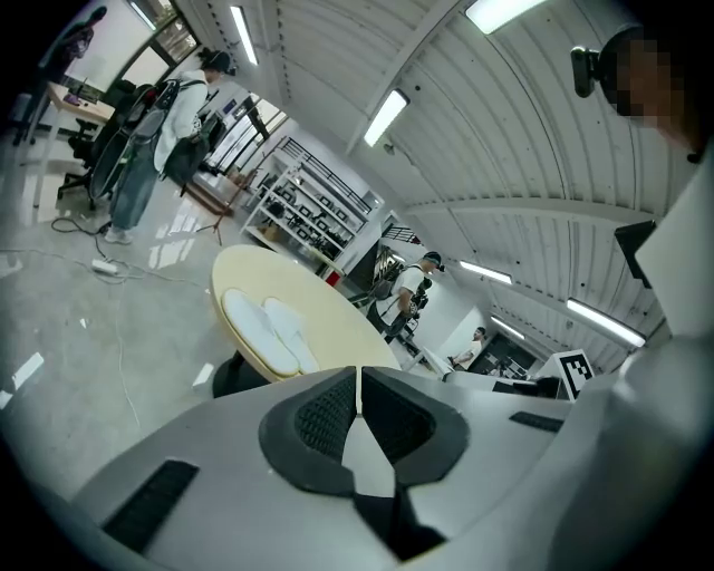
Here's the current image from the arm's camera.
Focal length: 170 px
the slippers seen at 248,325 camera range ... 13 inches
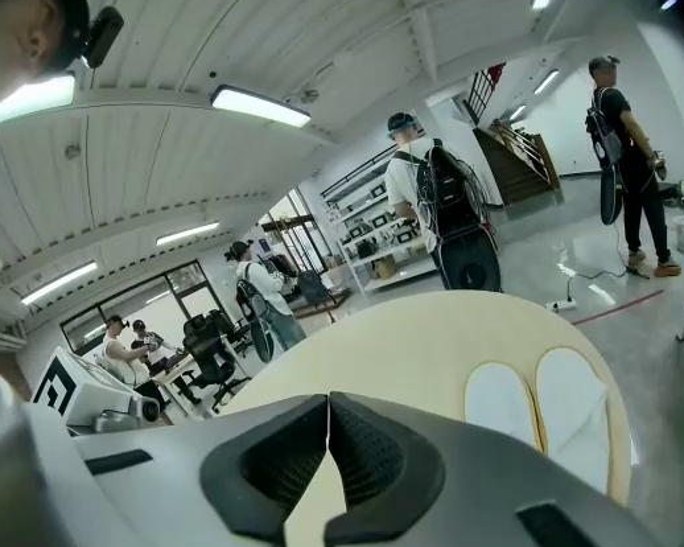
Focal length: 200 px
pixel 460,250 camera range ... 44 inches
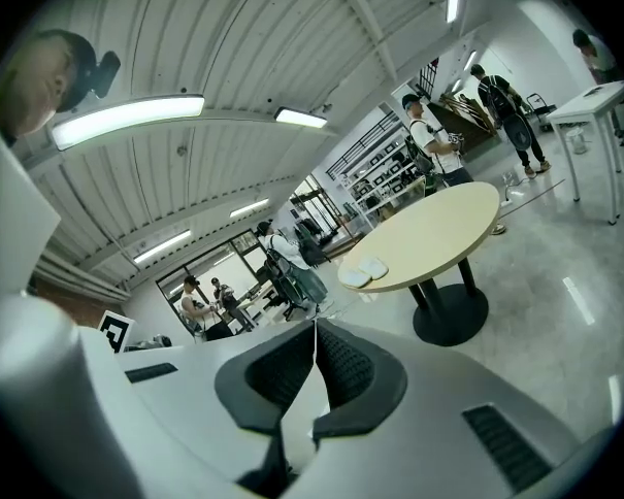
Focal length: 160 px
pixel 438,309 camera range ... 27 inches
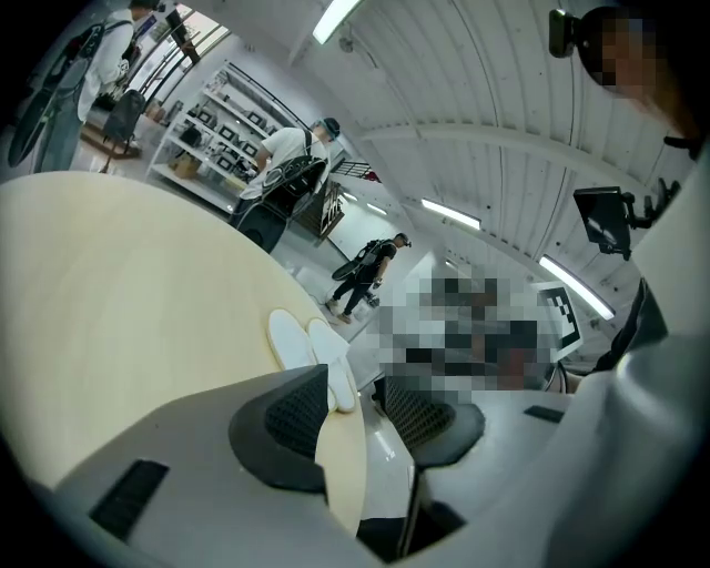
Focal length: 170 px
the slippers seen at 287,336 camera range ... 15 inches
